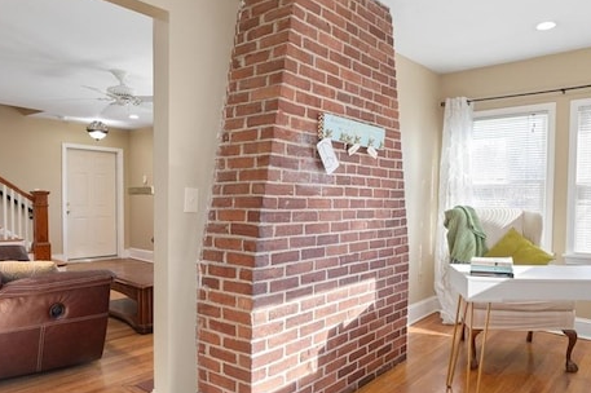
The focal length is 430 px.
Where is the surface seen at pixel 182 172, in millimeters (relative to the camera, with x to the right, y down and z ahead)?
(-538, -113, 2155)

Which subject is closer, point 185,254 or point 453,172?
point 185,254

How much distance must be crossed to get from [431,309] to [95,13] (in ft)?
12.3

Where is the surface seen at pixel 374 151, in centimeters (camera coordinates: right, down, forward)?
(50, -28, 266)

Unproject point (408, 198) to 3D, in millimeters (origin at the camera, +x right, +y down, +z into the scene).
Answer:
(1039, 19, 3840)

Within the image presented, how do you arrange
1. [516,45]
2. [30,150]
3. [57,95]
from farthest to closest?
[30,150] → [57,95] → [516,45]

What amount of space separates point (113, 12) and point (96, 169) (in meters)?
5.13

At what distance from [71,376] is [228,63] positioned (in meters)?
2.24

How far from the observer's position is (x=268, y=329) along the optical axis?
6.65ft

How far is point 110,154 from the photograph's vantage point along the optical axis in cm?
789

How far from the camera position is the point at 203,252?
2.21 m

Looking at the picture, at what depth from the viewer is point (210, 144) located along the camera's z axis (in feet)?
7.45

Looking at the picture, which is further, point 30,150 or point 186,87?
point 30,150

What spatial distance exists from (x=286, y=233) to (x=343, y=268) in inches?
21.0

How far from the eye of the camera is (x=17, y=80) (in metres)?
4.98

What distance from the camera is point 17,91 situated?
544 cm

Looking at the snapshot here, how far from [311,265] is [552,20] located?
244 centimetres

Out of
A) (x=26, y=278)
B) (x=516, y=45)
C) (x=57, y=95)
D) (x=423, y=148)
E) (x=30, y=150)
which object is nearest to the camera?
(x=26, y=278)

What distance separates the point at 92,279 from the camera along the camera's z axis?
299cm

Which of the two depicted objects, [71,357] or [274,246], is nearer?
[274,246]

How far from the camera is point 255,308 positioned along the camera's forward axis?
1971mm

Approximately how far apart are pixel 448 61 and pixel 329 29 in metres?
1.94

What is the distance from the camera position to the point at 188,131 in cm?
217
